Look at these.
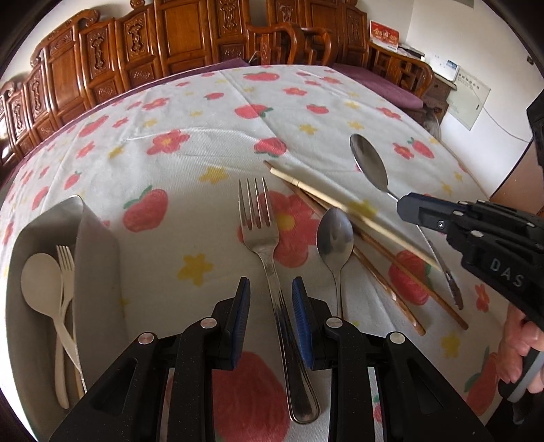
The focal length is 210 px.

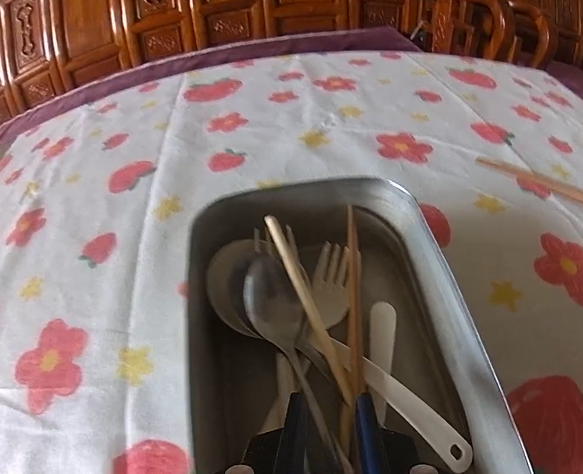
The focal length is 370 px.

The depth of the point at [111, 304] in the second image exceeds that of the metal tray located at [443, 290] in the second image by 6.5 centimeters.
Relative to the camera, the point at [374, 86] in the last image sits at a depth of 44.3 centimeters.
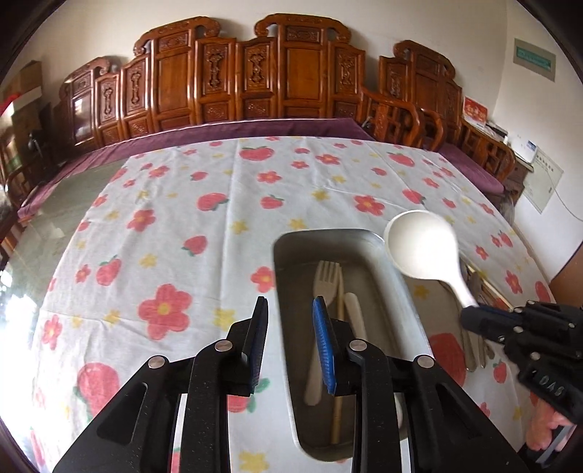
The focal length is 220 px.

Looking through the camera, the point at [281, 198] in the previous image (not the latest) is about 21.1 centimeters away.
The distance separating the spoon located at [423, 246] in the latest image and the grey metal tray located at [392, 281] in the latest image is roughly 7.6 centimeters.
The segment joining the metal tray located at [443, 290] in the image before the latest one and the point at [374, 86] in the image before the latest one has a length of 36.0 centimeters.
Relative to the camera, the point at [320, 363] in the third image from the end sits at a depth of 6.5 centimeters.
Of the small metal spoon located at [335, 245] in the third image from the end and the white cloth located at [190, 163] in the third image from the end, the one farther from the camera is the white cloth.
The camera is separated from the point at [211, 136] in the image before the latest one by 37.1 centimeters.
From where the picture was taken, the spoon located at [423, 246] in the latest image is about 14.7 centimeters away.
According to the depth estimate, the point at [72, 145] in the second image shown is 42.2 centimeters from the camera.
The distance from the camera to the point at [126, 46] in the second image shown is 101.2 centimeters.
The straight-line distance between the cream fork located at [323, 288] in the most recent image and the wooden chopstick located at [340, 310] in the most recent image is 3.1 centimeters.
